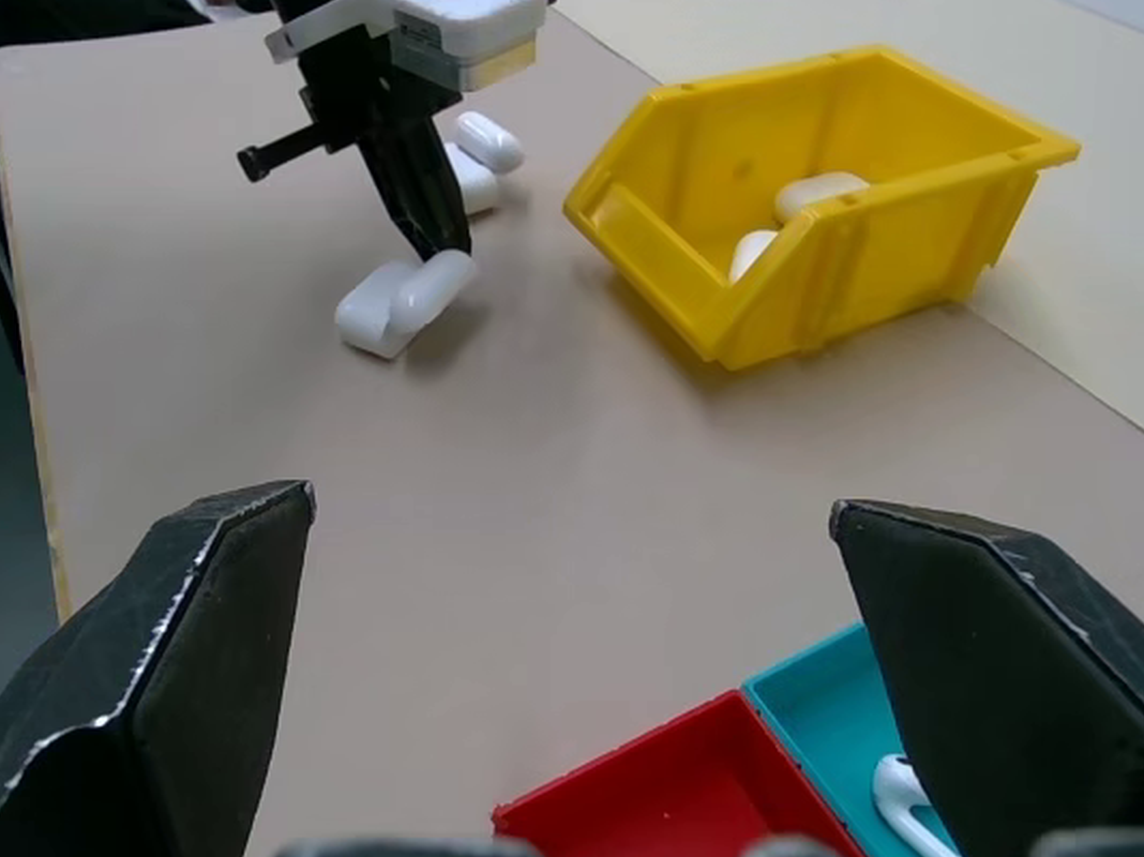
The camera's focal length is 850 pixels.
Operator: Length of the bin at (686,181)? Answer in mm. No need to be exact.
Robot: 188 mm
